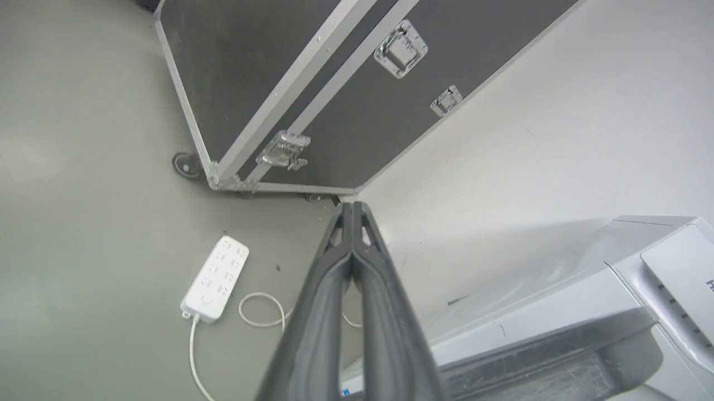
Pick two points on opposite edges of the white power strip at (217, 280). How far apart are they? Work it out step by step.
Actual span ≈ 10.2 cm
Edges: (199, 271), (233, 288)
Span in the image = √((233 − 199)² + (288 − 271)²) = 38 px
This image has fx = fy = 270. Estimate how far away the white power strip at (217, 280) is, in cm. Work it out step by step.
Depth = focal length × actual span / span in the image = 270 × 10.2 / 38 = 72.5 cm
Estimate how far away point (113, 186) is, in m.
0.74
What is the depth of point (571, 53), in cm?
94.8
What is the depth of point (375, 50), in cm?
74.1
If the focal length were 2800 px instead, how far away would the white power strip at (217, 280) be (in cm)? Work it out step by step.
Depth = focal length × actual span / span in the image = 2800 × 10.2 / 38 = 751.6 cm
